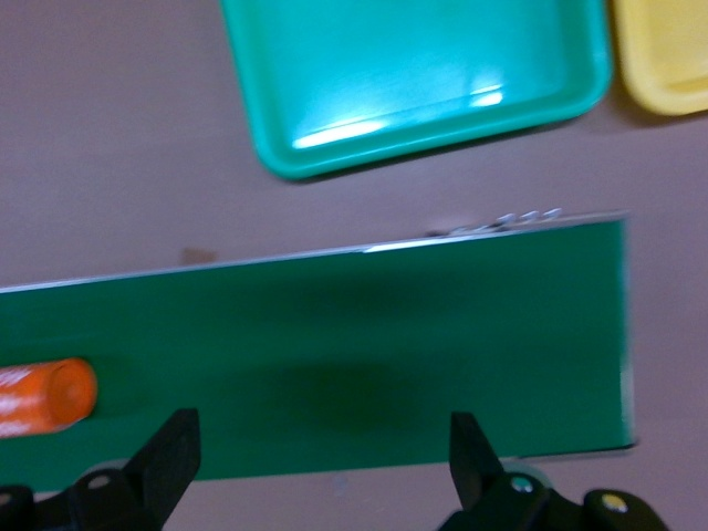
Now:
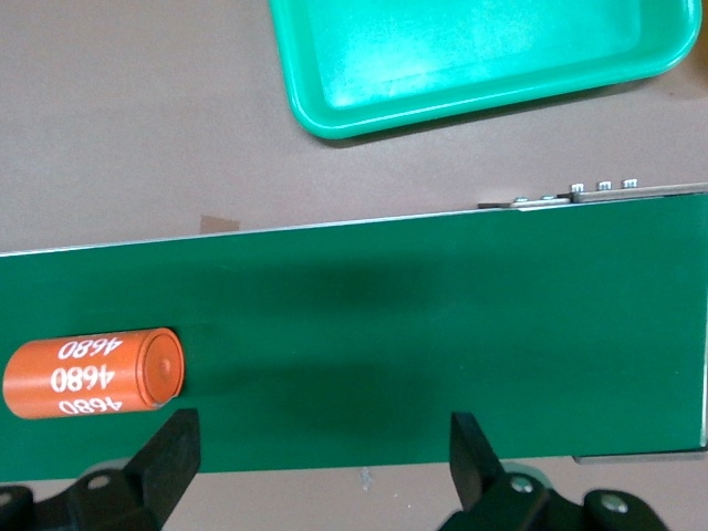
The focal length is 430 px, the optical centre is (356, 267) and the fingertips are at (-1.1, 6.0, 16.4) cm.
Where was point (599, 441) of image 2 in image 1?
[542, 441]
